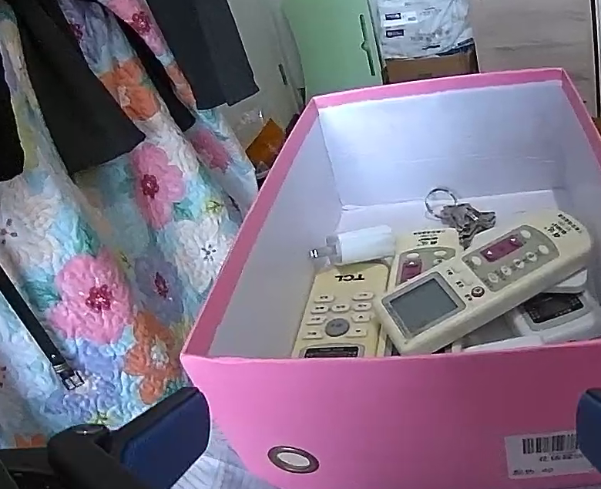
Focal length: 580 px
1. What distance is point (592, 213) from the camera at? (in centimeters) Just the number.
32.7
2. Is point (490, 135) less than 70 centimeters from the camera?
yes
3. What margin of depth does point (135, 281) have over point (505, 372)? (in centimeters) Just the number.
84.9
